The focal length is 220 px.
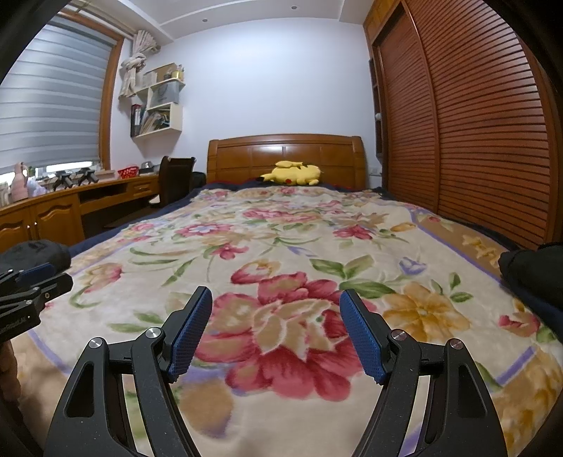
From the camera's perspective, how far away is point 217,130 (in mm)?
1948

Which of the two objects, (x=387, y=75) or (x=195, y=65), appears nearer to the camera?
(x=387, y=75)

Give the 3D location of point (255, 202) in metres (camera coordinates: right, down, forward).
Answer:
(-0.124, -0.191, 1.335)

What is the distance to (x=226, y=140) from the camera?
1927 millimetres

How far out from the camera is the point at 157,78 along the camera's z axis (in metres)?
1.681

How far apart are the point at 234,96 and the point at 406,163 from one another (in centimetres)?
169.3

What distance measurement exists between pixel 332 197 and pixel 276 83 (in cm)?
134.3

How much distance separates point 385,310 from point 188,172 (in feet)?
5.478

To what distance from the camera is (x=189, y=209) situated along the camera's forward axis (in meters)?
1.188

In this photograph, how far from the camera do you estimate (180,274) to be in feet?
1.428

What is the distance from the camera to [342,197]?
4.610ft

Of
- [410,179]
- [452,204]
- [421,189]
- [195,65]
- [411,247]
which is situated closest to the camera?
[411,247]

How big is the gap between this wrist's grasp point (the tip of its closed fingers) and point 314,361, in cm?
14.1

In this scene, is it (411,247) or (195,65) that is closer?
(411,247)

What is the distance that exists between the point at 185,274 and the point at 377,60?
199.3 cm

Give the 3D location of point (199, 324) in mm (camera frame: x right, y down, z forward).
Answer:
(-35, 42, 90)

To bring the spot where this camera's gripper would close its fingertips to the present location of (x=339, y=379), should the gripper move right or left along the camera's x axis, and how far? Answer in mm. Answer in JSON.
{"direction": "right", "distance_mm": 65}

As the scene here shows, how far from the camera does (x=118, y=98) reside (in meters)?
1.426

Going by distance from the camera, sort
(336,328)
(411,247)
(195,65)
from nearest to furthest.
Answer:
(336,328), (411,247), (195,65)

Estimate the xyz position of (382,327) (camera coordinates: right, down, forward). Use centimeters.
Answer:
(4.5, 3.9, 7.7)

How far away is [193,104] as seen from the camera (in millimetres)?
1880

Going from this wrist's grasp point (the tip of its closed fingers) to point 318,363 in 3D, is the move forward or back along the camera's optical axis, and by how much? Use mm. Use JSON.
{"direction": "forward", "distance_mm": 77}

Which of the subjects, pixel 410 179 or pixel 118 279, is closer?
pixel 118 279

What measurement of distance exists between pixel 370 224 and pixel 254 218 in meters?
0.470

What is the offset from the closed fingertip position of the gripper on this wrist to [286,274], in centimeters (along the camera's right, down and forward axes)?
(2.2, 4.5, 30.5)

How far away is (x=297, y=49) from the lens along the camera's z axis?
5.351ft

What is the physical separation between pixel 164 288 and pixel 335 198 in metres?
1.235
